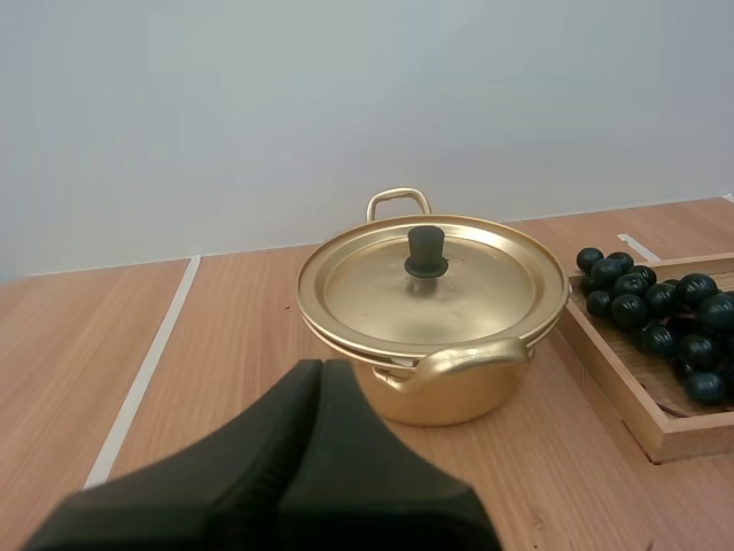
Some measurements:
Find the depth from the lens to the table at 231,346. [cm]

around 35.6 centimeters

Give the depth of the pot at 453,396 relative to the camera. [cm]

around 24.4 centimeters

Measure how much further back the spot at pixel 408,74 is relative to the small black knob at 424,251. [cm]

around 14.3 centimeters

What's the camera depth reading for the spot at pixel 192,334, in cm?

around 37.4 centimeters

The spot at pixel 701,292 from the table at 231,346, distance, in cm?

around 32.8 centimeters

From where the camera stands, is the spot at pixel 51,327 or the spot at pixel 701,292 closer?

the spot at pixel 701,292

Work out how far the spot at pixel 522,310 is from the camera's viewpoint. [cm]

around 25.7 centimeters

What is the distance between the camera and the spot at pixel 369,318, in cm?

around 25.6 centimeters

